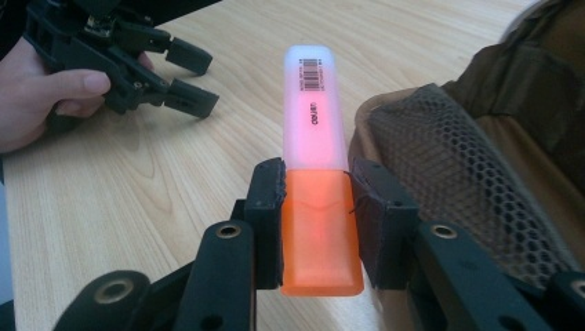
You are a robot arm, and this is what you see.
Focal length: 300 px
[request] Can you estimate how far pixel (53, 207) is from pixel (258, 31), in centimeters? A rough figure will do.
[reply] 28 centimeters.
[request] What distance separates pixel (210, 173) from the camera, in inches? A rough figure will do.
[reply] 9 inches.
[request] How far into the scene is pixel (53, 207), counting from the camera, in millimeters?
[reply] 220 millimeters.
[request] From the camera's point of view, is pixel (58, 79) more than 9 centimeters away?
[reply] Yes.
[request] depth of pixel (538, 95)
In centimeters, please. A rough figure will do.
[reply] 17 centimeters.
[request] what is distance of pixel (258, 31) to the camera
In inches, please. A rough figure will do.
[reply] 14 inches.
